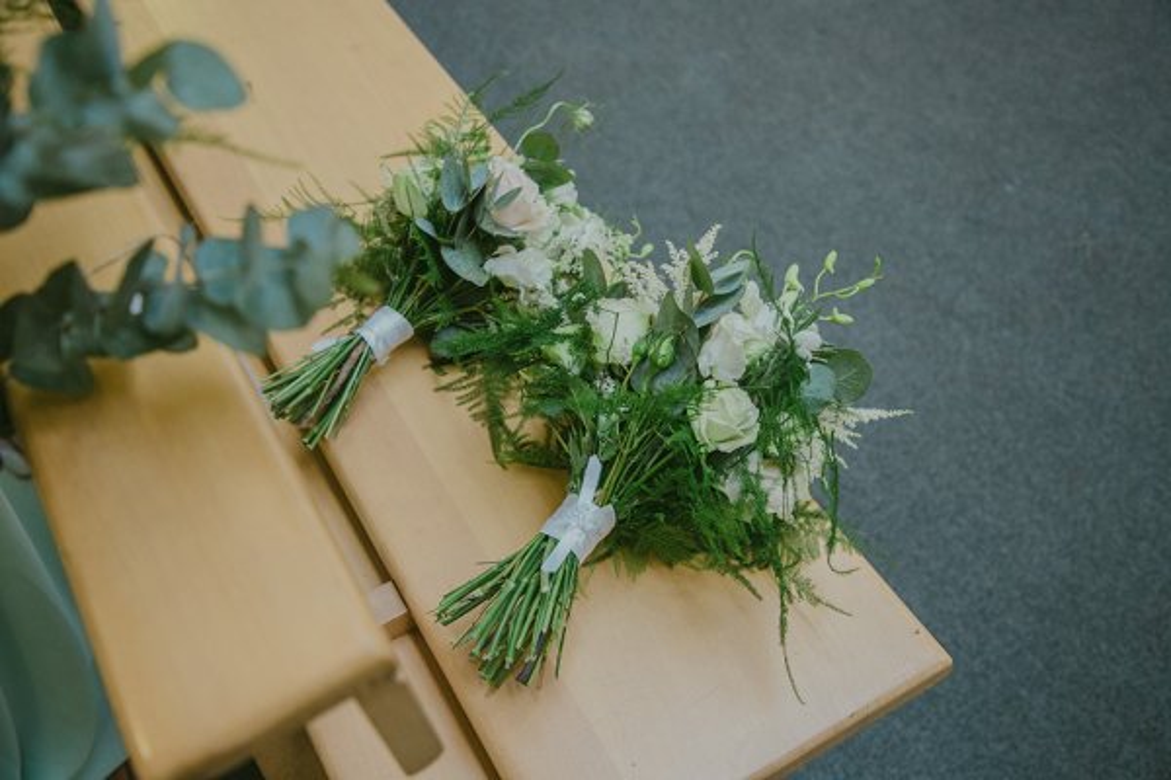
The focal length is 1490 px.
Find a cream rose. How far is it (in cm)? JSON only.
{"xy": [738, 338], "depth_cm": 108.2}
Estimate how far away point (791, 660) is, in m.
1.11
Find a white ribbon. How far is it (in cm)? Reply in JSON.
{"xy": [578, 521], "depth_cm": 108.2}
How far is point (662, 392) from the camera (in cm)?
107.7
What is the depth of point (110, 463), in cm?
78.7
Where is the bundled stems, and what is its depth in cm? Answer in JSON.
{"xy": [514, 611], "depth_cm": 105.8}
